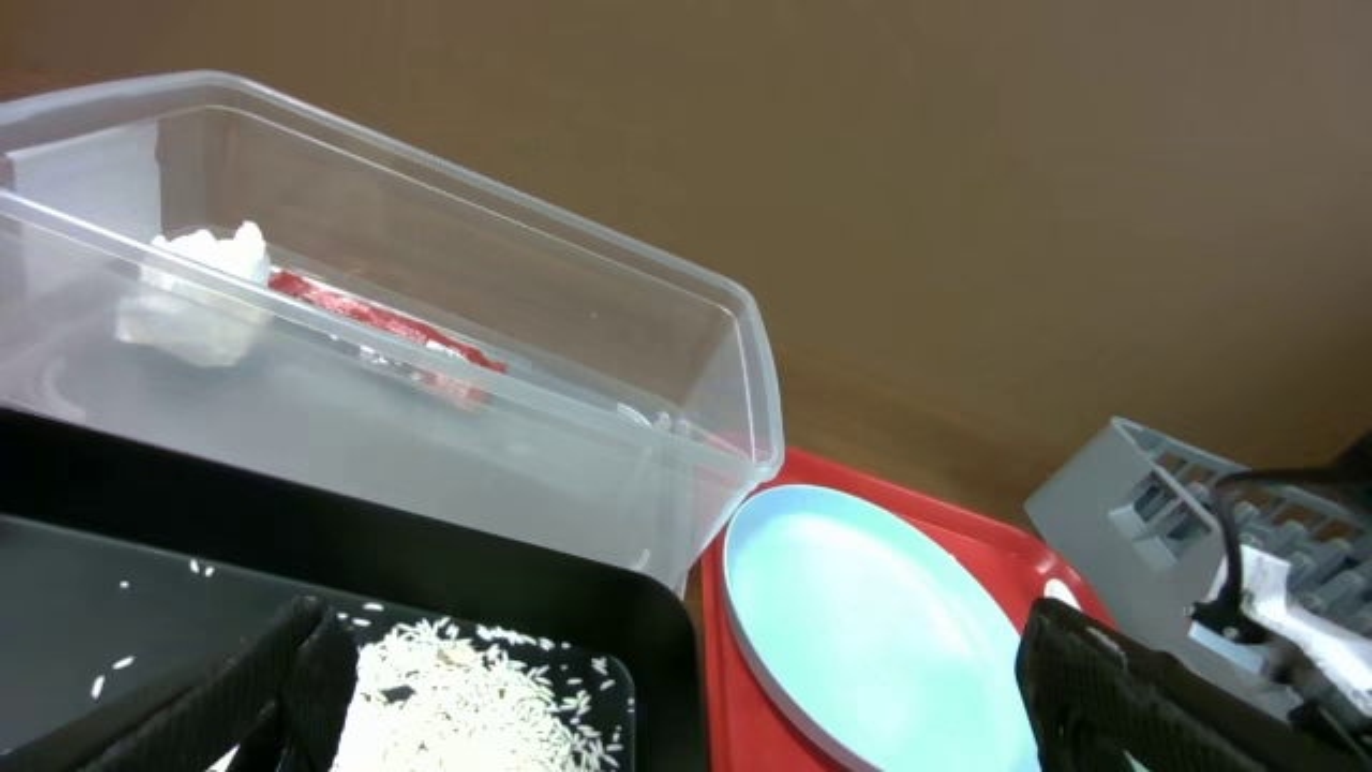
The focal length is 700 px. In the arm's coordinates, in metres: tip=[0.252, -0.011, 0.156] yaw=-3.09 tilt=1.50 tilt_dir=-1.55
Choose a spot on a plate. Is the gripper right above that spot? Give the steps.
Plate: at (880, 640)
Going straight down, the gripper lands: below the image
Gap right in the image ≈ 0.185 m
Gap up in the image ≈ 0.185 m
Image right, in the arm's axes = (cos(yaw), sin(yaw)) = (cos(-3.09), sin(-3.09)) = (-0.999, -0.052)
Image up, in the arm's axes = (-sin(yaw), cos(yaw)) = (0.052, -0.999)
Move = gap right × image right + gap up × image up = 0.185 × (-0.999, -0.052) + 0.185 × (0.052, -0.999) = (-0.175, -0.194) m
Goal = tip + move = (0.252, -0.011) + (-0.175, -0.194) = (0.077, -0.205) m
Length of the move = √((-0.175)² + (-0.194)²) = 0.261 m
Lined up (within 0.02 m)? 0.261 ≥ 0.02, so no
